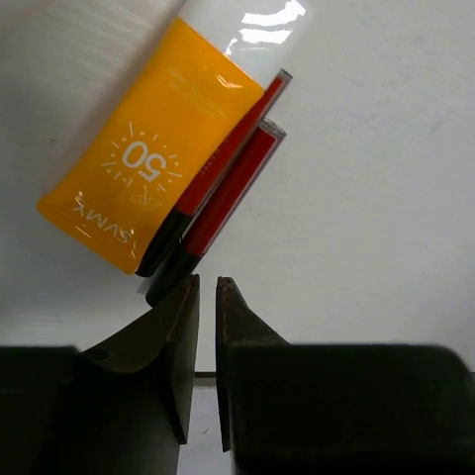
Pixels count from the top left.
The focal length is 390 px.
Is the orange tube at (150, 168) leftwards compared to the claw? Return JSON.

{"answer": true}

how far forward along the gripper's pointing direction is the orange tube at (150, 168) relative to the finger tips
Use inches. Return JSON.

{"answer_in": 0.9}

